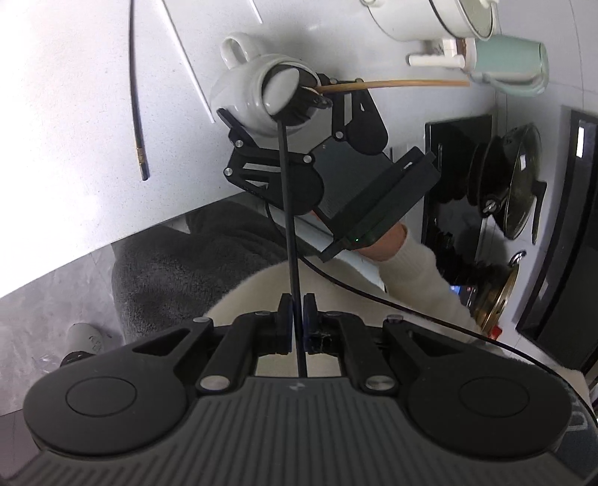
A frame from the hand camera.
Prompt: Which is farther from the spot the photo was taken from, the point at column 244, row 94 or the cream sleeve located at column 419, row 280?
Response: The cream sleeve located at column 419, row 280

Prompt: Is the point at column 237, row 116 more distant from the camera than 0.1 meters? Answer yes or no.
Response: Yes

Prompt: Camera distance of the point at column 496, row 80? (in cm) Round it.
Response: Approx. 51 centimeters

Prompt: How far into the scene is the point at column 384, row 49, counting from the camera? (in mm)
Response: Approx. 406 millimeters

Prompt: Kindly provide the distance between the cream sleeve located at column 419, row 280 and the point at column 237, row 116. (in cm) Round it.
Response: Approx. 27 centimeters

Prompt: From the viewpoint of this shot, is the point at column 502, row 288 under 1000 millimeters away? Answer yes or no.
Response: Yes

